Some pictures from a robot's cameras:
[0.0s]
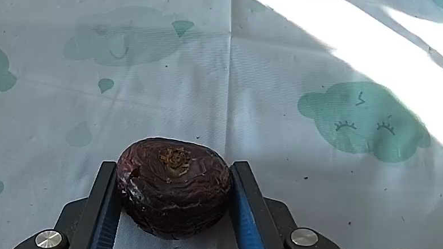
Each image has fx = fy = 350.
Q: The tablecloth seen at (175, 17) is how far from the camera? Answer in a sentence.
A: It's 187 mm away.
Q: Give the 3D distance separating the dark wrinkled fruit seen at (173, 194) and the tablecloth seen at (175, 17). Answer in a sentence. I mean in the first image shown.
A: That's roughly 111 mm.
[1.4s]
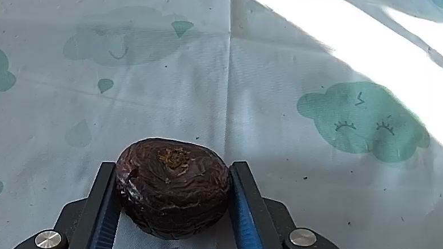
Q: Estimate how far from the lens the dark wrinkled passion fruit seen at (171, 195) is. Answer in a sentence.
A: The dark wrinkled passion fruit seen at (171, 195) sits about 99 mm away.
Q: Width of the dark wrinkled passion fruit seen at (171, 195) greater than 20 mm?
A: Yes
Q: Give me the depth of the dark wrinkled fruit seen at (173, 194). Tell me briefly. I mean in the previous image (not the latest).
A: Looks like 99 mm.
